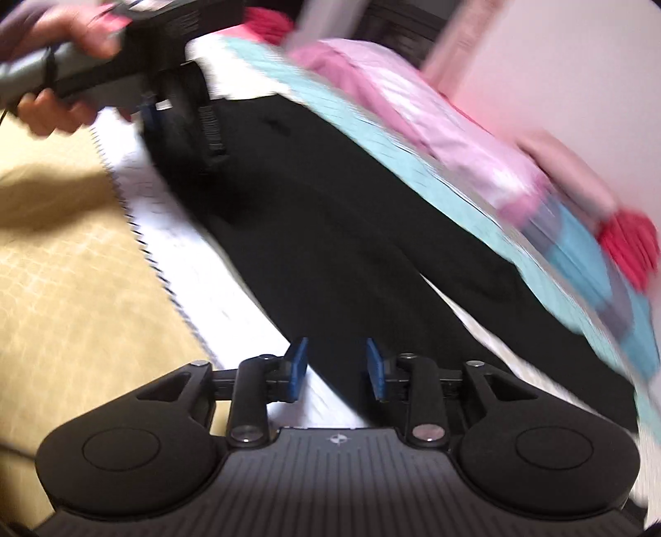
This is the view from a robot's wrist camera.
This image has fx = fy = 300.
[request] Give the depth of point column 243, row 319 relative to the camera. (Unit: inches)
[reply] 7.6 inches
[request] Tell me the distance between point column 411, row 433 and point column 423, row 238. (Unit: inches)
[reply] 11.9 inches
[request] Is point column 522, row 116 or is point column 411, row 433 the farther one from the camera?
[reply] point column 522, row 116
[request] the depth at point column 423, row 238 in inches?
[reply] 13.4 inches
